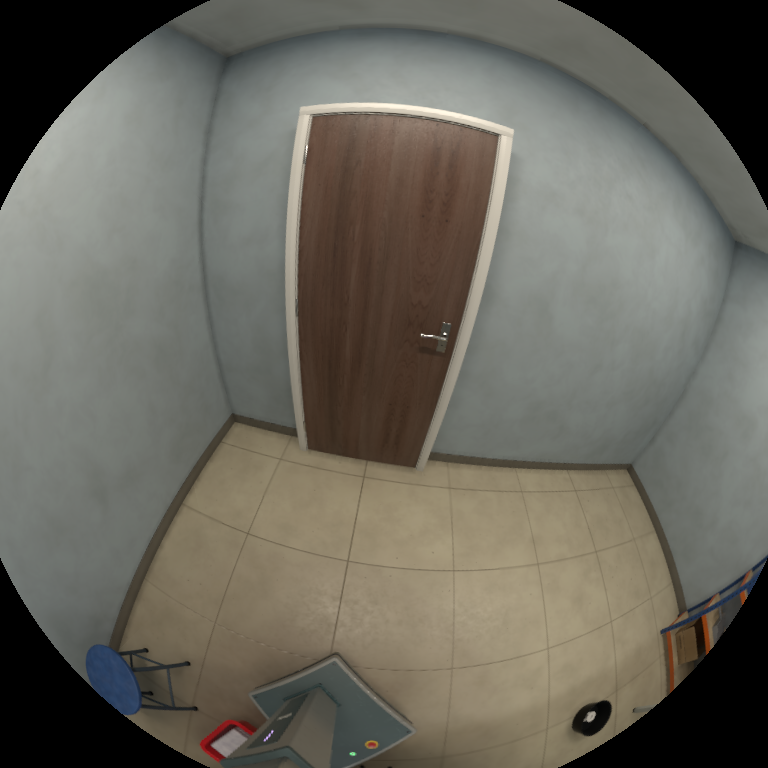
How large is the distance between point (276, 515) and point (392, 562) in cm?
73.1

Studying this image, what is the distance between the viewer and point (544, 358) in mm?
1267

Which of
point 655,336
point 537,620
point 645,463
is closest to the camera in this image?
point 537,620

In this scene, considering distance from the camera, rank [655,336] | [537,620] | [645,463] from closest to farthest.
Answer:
[537,620], [655,336], [645,463]

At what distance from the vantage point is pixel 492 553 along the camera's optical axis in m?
1.219

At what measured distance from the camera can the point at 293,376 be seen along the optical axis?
1369 millimetres

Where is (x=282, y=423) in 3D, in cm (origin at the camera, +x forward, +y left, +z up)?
(177.9, 75.8, -29.5)

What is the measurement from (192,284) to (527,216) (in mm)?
1801

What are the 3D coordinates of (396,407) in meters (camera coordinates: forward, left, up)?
(1.437, -0.071, -0.133)

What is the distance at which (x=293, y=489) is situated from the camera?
1.465 m

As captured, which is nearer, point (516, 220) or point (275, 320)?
point (516, 220)

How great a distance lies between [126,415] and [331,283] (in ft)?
3.948

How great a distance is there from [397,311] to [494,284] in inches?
19.66

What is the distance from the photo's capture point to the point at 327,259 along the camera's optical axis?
39.77 inches

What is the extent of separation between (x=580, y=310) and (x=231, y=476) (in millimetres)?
2391

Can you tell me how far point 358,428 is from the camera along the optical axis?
1.564 meters

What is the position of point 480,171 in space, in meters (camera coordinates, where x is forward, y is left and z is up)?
(0.720, -0.390, 0.858)

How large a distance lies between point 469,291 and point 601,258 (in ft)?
2.749

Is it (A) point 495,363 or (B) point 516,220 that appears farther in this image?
(A) point 495,363

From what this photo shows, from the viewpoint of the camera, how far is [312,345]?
1264mm

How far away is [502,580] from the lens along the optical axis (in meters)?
1.063

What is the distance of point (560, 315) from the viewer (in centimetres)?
111.1

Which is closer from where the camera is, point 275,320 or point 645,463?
point 275,320
